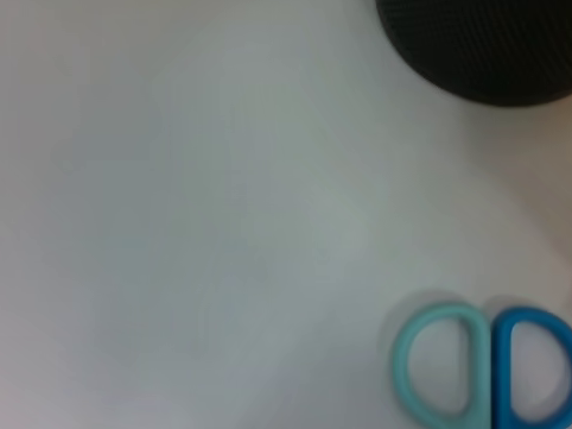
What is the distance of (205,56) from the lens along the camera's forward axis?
0.707 feet

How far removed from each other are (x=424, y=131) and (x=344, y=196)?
3.0cm

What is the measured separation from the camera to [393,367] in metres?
0.193

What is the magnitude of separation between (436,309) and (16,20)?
0.150 meters

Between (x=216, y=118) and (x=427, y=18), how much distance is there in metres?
0.066

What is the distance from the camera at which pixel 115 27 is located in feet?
0.716

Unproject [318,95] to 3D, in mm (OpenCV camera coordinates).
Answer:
(10, -35, 212)

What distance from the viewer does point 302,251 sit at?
0.661ft

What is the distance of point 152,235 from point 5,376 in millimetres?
53

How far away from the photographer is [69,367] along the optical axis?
0.196 meters

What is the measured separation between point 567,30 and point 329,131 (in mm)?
70

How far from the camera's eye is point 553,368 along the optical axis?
19.2 centimetres

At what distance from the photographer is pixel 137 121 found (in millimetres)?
211

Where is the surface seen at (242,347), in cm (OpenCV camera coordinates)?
(-1.2, 3.6, 19.6)

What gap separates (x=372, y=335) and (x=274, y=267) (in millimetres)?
33

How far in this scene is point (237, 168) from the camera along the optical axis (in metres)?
0.207

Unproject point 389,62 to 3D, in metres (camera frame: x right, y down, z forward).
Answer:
(0.031, -0.045, 0.213)

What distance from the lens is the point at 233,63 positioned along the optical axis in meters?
0.215
